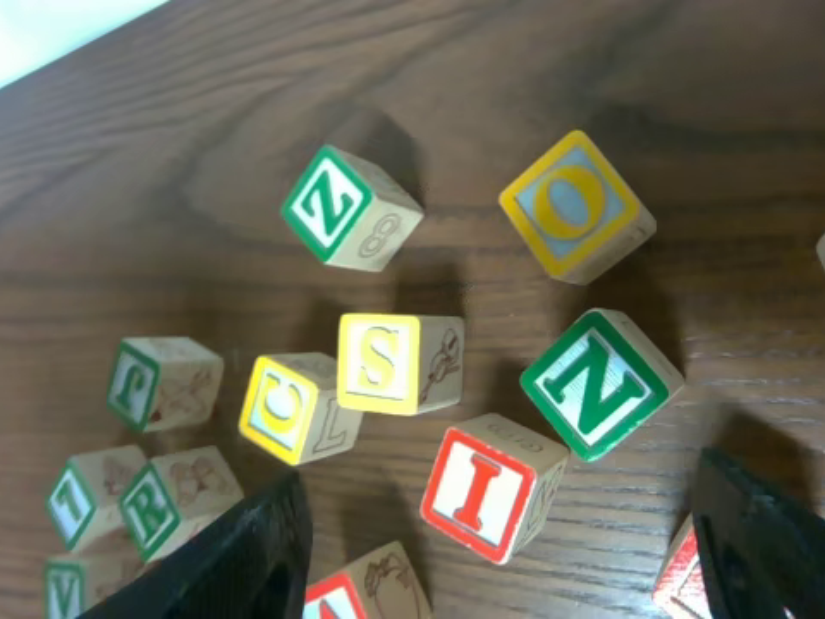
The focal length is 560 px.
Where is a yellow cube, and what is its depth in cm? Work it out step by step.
Location: (578, 214)
Opposite edges: (530, 248), (620, 176)
Size in pixels = sqrt((620 - 530)^2 + (248 - 176)^2) = 115 px
Real size ≈ 3.0 cm
Distance = focal length * real size / size in pixels = 560 * 3.0 / 115 = 14.6 cm
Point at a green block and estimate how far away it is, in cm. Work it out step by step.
Location: (597, 389)
Opposite edges: (561, 336), (637, 425)
Size in pixels = sqrt((637 - 561)^2 + (425 - 336)^2) = 117 px
Real size ≈ 2.9 cm
Distance = focal length * real size / size in pixels = 560 * 2.9 / 117 = 13.9 cm
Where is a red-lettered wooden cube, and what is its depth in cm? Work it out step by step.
Location: (501, 465)
Opposite edges: (466, 546), (517, 426)
Size in pixels = sqrt((517 - 466)^2 + (546 - 426)^2) = 130 px
Real size ≈ 3.8 cm
Distance = focal length * real size / size in pixels = 560 * 3.8 / 130 = 16.4 cm
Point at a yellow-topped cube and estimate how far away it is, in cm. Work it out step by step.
Location: (397, 349)
Opposite edges: (340, 363), (462, 367)
Size in pixels = sqrt((462 - 340)^2 + (367 - 363)^2) = 122 px
Real size ≈ 4.0 cm
Distance = focal length * real size / size in pixels = 560 * 4.0 / 122 = 18.4 cm
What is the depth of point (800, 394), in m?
0.149
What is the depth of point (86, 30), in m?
0.290
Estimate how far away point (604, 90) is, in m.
0.176
